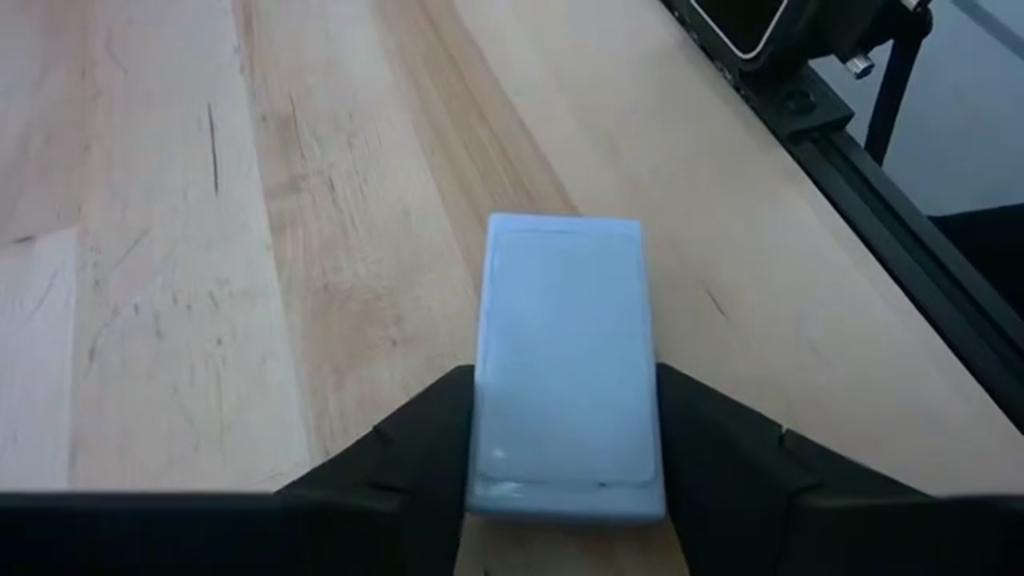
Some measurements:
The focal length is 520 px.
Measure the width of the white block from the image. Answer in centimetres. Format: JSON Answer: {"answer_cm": 3.4}
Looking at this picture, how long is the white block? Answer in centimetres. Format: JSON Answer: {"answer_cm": 6.1}
